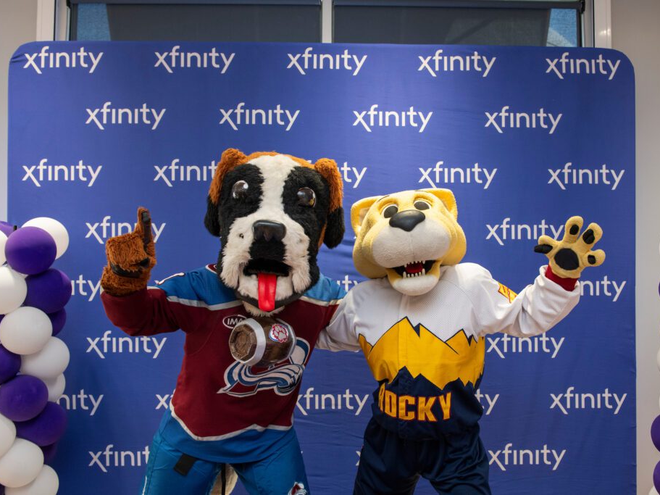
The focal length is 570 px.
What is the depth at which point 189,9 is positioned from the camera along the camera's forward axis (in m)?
3.00

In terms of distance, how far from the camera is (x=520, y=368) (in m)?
2.74

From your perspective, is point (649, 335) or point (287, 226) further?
point (649, 335)

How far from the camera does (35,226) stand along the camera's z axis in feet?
7.56

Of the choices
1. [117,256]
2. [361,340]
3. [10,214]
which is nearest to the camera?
[117,256]

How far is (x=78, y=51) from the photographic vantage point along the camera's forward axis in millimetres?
2734

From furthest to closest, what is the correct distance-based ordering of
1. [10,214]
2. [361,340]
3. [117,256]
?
1. [10,214]
2. [361,340]
3. [117,256]

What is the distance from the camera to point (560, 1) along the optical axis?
2991 mm

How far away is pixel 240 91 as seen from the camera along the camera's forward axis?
2762 mm

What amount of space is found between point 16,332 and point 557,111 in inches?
101

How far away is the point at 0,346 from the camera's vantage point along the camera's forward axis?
7.35 feet

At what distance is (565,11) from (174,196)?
7.31 feet

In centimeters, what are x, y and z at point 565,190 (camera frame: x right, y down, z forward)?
(114, -28, 276)

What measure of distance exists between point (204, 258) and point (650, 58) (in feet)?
8.15

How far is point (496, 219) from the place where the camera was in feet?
9.02

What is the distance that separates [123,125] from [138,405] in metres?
1.33

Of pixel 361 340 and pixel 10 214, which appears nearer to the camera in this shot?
pixel 361 340

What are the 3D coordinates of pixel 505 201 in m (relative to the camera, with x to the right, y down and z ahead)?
(0.84, -0.22, 2.75)

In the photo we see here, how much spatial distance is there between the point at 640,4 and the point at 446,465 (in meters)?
2.58

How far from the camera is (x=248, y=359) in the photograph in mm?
1754

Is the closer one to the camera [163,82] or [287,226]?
[287,226]

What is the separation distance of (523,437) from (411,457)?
3.66ft

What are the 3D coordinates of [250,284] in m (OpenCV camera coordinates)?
(-0.23, 0.11, 1.69)
